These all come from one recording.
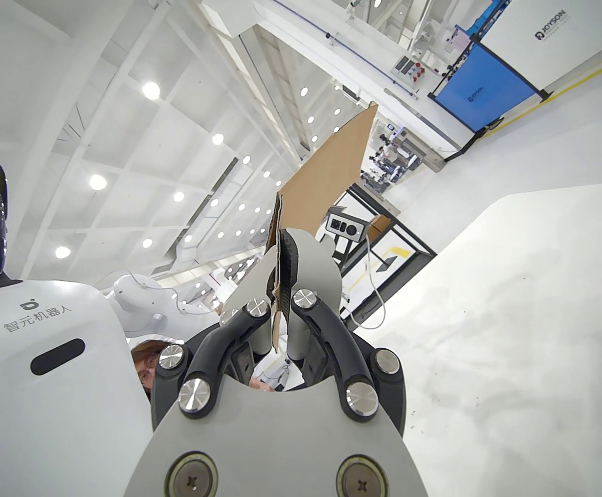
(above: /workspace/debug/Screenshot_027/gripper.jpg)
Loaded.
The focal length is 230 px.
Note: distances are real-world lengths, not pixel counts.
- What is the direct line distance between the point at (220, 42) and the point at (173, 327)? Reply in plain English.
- The real-world distance between the point at (220, 42) and the point at (173, 327) is approximately 3.73m.
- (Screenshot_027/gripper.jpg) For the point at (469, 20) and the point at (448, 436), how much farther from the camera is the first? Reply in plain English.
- Along the optical axis, the point at (469, 20) lies beyond the point at (448, 436) by 2.86m.
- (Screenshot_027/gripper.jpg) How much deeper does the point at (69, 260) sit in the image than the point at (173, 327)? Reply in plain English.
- Compared with the point at (173, 327), the point at (69, 260) is farther from the lens by 2.54m.
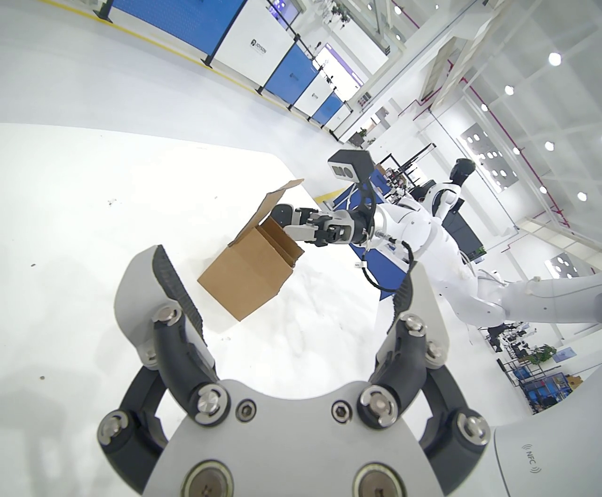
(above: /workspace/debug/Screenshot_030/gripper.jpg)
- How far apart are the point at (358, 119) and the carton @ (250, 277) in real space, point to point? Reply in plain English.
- A string stretched from the point at (358, 119) to the carton @ (250, 277) would measure 6.57m.
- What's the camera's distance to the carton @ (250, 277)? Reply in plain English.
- In this image, the depth of the carton @ (250, 277) is roughly 0.27m.
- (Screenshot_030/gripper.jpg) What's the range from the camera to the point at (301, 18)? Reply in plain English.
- From where the picture was taken, the point at (301, 18) is about 4.60m away.
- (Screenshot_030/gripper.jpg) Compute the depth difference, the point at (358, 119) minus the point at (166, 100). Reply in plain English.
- The point at (358, 119) sits deeper in the scene than the point at (166, 100), by 3.79m.
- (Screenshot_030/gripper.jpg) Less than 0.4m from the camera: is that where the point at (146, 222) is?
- Yes.
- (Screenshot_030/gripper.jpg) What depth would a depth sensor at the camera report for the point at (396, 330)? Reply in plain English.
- By my estimate, the point at (396, 330) is 0.08m from the camera.
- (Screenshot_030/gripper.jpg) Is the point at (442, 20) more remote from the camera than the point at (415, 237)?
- Yes.
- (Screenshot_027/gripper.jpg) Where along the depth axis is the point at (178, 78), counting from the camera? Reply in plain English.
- The picture puts the point at (178, 78) at a depth of 2.93m.
